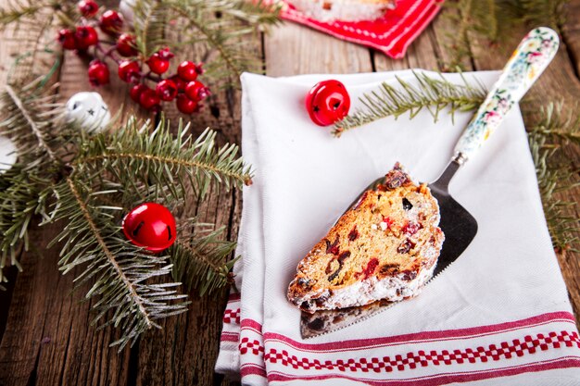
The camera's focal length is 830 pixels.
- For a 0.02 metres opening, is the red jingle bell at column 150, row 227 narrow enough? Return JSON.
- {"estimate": false}
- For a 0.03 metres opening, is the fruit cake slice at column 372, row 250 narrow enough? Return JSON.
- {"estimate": false}
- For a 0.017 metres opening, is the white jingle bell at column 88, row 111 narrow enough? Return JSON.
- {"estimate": false}
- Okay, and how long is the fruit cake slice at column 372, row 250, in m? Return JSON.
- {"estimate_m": 0.10}
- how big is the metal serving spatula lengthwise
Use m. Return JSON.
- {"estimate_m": 0.25}
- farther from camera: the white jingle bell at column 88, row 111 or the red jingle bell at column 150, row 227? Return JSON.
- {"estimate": "white jingle bell"}
